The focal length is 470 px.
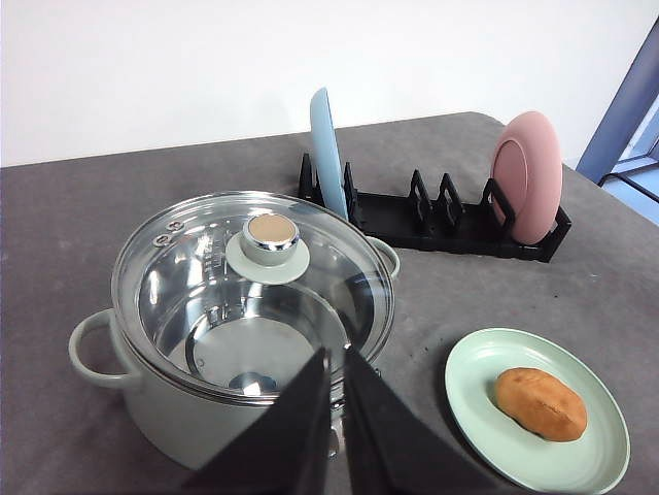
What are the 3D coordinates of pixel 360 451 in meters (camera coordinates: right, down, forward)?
(0.003, 0.039, 0.090)

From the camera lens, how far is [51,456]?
40.9cm

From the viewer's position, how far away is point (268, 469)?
2.94 inches

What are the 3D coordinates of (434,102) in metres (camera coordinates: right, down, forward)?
(0.219, -0.346, 1.124)

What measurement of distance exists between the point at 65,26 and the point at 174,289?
0.44 m

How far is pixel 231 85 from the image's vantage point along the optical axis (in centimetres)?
81.5

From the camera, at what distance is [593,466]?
486 mm

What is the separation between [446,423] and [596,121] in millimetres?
1502

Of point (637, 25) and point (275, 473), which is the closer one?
point (275, 473)

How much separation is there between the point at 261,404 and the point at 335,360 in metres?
0.23

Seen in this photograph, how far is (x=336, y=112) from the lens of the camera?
3.229 ft

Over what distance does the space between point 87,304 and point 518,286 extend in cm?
58.0

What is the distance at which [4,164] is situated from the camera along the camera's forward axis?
2.301 feet

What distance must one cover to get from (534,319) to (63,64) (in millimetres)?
750

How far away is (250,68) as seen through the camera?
81.5cm

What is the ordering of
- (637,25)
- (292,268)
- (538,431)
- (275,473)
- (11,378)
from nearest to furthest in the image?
(275,473), (292,268), (11,378), (538,431), (637,25)

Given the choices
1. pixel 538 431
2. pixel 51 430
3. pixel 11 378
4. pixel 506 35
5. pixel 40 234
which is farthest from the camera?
pixel 506 35

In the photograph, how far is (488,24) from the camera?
1.05m

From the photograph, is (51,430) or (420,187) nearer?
(51,430)

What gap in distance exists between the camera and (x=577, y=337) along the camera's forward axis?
0.64m

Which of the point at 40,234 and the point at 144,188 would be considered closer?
the point at 40,234

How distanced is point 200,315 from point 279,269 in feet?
0.49

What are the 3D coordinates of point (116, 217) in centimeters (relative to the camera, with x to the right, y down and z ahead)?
(-31.8, -4.2, 66.2)
